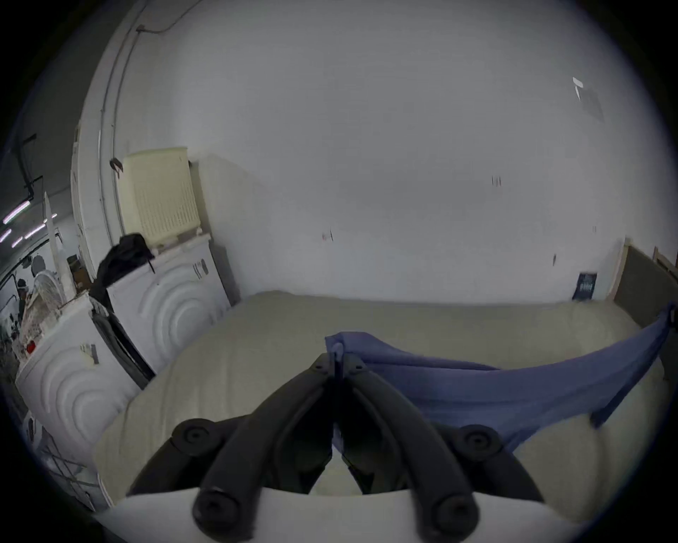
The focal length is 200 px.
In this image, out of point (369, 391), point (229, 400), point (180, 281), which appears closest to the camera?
point (369, 391)

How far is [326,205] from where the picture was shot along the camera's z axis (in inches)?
28.18

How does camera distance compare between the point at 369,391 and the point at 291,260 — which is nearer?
the point at 369,391

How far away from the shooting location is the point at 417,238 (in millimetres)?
666

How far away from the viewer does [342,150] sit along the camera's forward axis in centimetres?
61.1

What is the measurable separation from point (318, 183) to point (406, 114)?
0.401 m

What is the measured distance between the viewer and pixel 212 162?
77.4cm

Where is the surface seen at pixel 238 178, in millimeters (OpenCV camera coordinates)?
(-458, -426, 774)

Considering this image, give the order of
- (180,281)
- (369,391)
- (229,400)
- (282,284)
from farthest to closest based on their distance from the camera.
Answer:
(282,284), (180,281), (229,400), (369,391)

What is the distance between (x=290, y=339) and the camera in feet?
2.023

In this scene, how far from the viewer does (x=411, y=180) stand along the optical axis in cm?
58.9

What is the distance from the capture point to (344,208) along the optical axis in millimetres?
701

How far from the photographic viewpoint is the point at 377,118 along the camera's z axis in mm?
529

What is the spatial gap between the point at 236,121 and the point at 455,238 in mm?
1030

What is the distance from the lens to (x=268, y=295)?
35.67 inches

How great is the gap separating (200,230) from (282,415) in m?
1.107

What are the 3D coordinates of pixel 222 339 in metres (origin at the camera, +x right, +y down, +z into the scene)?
(-0.425, 0.245, 0.625)

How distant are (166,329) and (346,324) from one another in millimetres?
741

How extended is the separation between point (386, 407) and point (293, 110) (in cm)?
86.3

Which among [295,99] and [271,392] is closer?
[271,392]

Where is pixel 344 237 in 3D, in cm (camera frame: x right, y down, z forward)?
(1.8, -13.1, 74.8)

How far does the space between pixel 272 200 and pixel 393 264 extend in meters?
0.551

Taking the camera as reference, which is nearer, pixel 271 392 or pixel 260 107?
pixel 271 392
